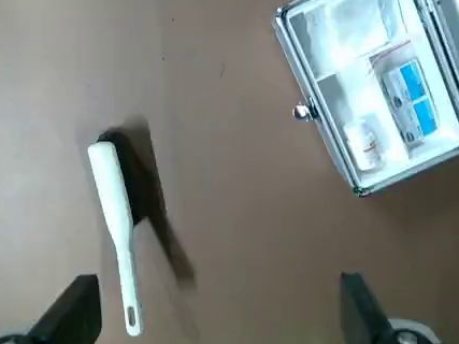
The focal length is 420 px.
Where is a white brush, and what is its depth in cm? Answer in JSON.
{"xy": [102, 154], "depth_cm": 57.6}
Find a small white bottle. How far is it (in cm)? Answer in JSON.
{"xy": [363, 143], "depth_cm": 51.0}
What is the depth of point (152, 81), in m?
0.60
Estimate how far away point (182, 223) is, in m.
0.64
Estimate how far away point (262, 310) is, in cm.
67.2
